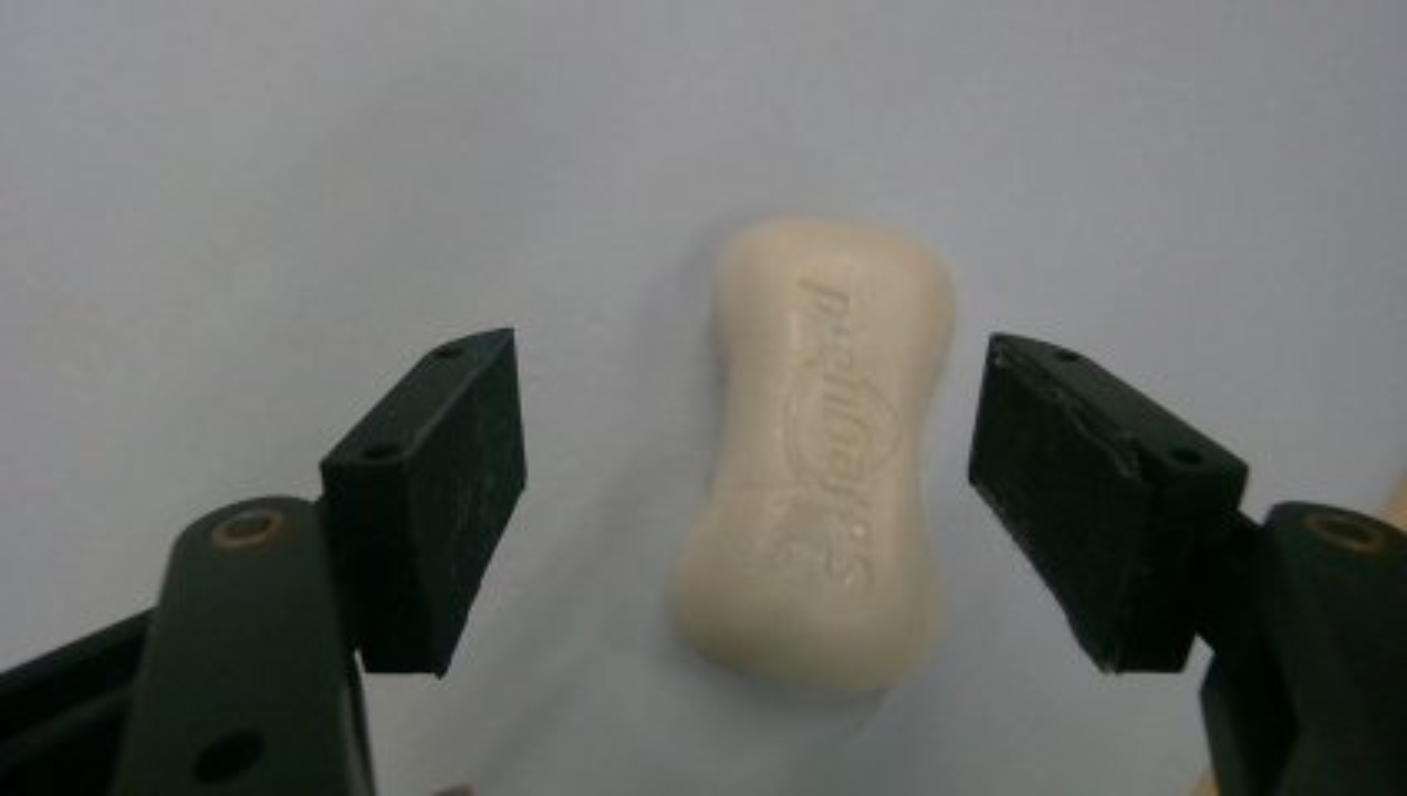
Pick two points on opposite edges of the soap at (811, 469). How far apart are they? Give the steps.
Actual span: about 8.9 cm
Edges: (798, 683), (828, 220)
Span in the image = sqrt((828 - 798)^2 + (683 - 220)^2) = 464 px
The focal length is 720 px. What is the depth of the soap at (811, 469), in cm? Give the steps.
Distance = focal length * actual span / span in the image = 720 * 8.9 / 464 = 13.8 cm
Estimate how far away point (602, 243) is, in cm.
17.2
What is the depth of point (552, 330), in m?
0.17
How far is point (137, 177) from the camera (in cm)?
16.9
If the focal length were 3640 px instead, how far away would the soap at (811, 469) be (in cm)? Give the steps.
Distance = focal length * actual span / span in the image = 3640 * 8.9 / 464 = 69.8 cm
